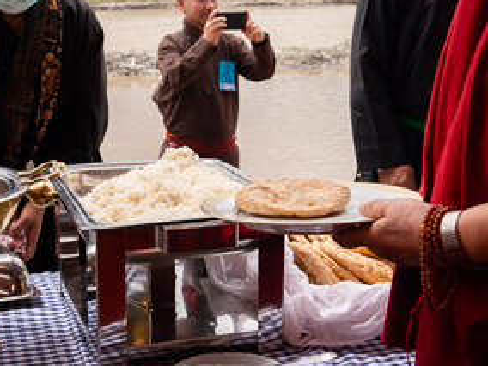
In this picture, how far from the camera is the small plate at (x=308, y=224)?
about 112.7 cm
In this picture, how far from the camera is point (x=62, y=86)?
about 218.3 cm
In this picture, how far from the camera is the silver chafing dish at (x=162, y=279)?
about 132.1 cm
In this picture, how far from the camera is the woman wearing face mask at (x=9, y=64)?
about 216.0 cm
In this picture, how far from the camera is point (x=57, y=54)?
about 214.6 cm
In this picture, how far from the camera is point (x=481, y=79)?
about 102.2 cm
